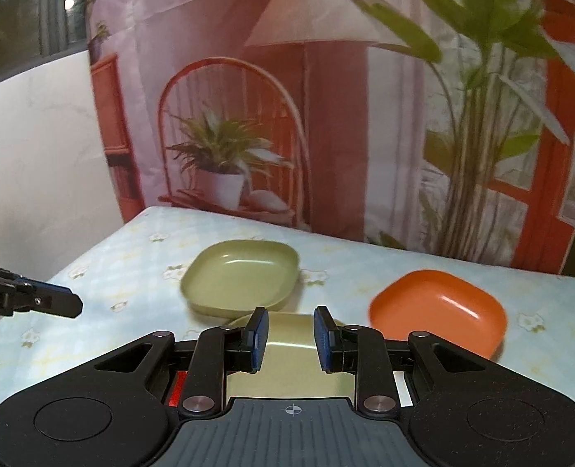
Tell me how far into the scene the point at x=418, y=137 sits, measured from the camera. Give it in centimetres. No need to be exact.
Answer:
approx. 42 centimetres
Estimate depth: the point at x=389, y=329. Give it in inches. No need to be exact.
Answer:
approx. 12 inches
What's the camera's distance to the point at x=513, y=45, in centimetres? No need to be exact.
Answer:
approx. 28 centimetres
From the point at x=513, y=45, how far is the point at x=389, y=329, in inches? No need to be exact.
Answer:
approx. 16 inches
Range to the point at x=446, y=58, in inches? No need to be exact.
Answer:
approx. 13 inches
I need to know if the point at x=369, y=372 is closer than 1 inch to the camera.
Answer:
no
